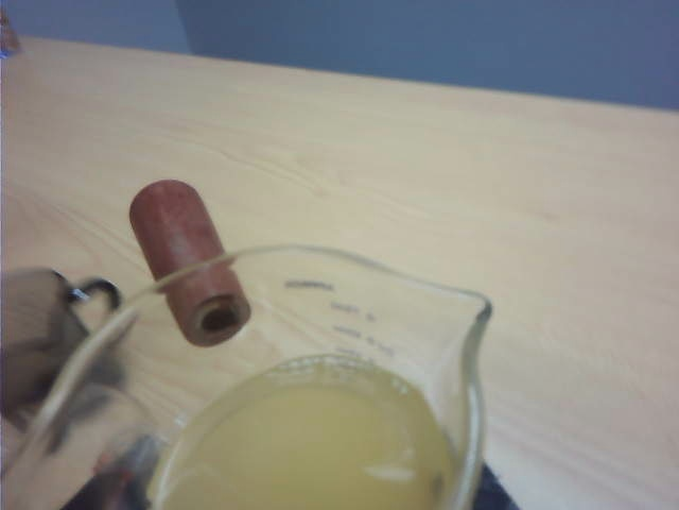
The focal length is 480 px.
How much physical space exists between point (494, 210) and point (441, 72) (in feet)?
4.528

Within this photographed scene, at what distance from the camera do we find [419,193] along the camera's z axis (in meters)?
0.358

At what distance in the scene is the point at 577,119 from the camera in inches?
16.50

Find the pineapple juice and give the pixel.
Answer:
(312, 451)

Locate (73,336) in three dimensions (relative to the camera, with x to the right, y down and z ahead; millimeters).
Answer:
(-119, 36, 212)

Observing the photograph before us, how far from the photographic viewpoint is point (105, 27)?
2037 millimetres

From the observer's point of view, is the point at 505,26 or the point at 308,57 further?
the point at 308,57

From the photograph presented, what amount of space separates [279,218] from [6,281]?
0.561 ft

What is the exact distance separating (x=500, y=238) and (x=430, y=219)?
49mm

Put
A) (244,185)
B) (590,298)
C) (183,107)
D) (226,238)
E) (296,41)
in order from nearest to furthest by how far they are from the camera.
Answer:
(590,298) → (226,238) → (244,185) → (183,107) → (296,41)

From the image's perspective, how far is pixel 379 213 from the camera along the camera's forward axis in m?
0.344

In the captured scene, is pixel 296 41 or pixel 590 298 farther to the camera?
pixel 296 41

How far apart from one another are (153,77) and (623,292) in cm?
62.8

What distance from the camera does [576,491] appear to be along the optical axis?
0.188 metres

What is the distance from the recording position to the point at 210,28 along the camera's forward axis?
86.88 inches

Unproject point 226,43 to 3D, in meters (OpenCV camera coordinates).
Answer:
(-0.540, -0.953, 2.198)

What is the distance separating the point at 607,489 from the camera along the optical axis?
18.7cm

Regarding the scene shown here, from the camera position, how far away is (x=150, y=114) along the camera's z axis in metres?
0.549
